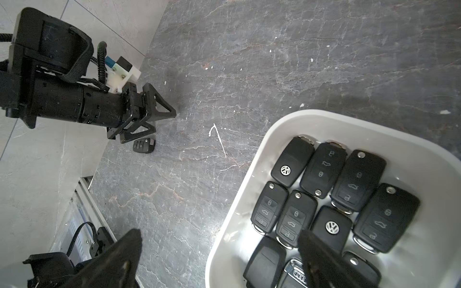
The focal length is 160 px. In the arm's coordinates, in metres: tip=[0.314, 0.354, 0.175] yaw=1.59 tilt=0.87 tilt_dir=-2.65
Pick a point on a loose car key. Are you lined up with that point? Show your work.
Loose car key: pixel (144, 145)
Spot straight below the gripper: (273, 213)
Offset right in the image ≈ -0.295 m
Offset up in the image ≈ 0.130 m
Image right, in the arm's axes = (cos(yaw), sin(yaw)) = (cos(1.59), sin(1.59)) = (-0.019, 1.000)
Image up, in the arm's axes = (-sin(yaw), cos(yaw)) = (-1.000, -0.019)
Move = offset right · image right + offset up · image up = -0.295 · (-0.019, 1.000) + 0.130 · (-1.000, -0.019) = (-0.124, -0.297) m
New position = tip + move = (0.314, 0.354) + (-0.124, -0.297) = (0.190, 0.057) m
Length of the move = √((-0.124)² + (-0.297)²) = 0.322 m
Lined up (within 0.02 m)? 0.322 ≥ 0.02, so no
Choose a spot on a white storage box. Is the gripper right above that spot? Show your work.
White storage box: pixel (249, 174)
Spot straight below the gripper: (273, 213)
Offset right in the image ≈ -0.015 m
Offset up in the image ≈ 0.043 m
Image right, in the arm's axes = (cos(yaw), sin(yaw)) = (cos(1.59), sin(1.59)) = (-0.019, 1.000)
Image up, in the arm's axes = (-sin(yaw), cos(yaw)) = (-1.000, -0.019)
Move = offset right · image right + offset up · image up = -0.015 · (-0.019, 1.000) + 0.043 · (-1.000, -0.019) = (-0.043, -0.016) m
New position = tip + move = (0.314, 0.354) + (-0.043, -0.016) = (0.271, 0.338) m
Length of the move = √((-0.043)² + (-0.016)²) = 0.046 m
Lined up (within 0.02 m)? 0.046 ≥ 0.02, so no
